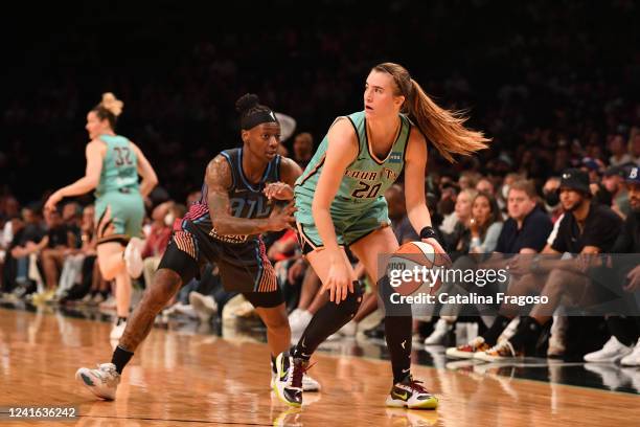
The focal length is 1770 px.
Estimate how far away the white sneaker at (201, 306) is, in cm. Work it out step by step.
Opposite edges: (203, 294), (203, 321)
Physical size parallel to the image plane: about 28.0 cm
Apparent size = 321 - 294 = 27 px
Distance from the camera = focal length * physical size / apparent size = 1770 * 28.0 / 27 = 1835.6 cm
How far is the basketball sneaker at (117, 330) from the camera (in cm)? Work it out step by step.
Opposite edges: (121, 318), (113, 339)
Physical size parallel to the image plane: about 18.6 cm
Apparent size = sqrt((121 - 113)^2 + (339 - 318)^2) = 22 px
Distance from the camera = focal length * physical size / apparent size = 1770 * 18.6 / 22 = 1496.5 cm
